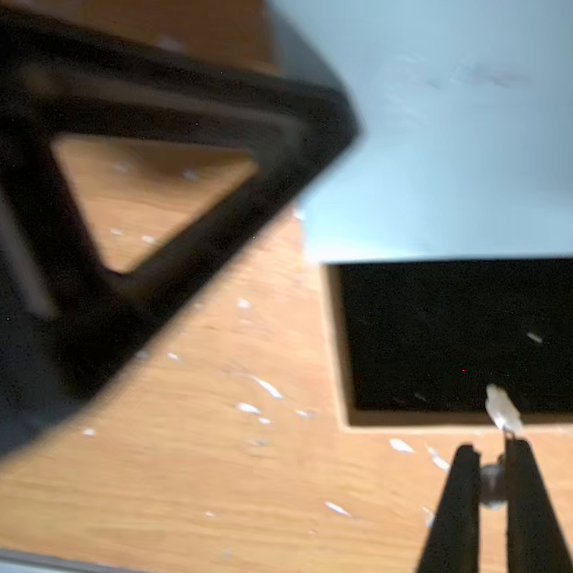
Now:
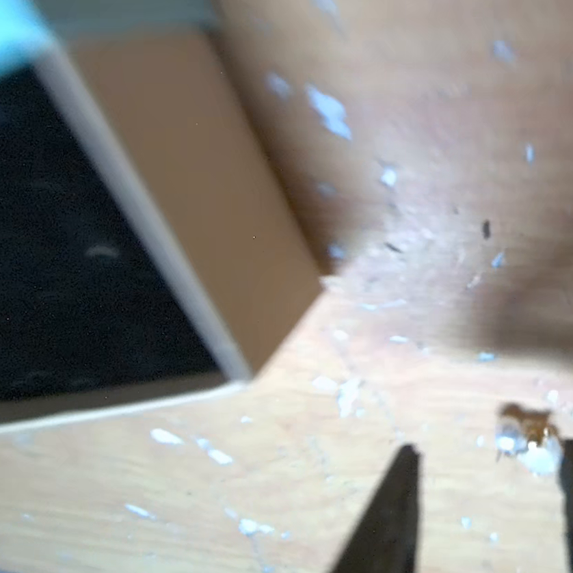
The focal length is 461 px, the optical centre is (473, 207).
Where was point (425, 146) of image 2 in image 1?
out of view
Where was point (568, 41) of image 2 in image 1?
out of view
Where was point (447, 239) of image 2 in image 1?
out of view
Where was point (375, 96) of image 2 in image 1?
out of view
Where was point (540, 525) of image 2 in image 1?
out of view
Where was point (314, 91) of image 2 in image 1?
out of view
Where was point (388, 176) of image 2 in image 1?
out of view
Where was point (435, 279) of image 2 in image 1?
out of view
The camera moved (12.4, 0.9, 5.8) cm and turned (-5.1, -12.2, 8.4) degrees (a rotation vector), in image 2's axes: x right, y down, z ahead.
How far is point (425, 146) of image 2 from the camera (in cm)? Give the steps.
Match in image 1: out of view, so can't triangulate
Estimated depth ≈ 9.6 cm
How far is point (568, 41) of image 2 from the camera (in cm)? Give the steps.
Match in image 1: out of view, so can't triangulate
Estimated depth ≈ 8.3 cm
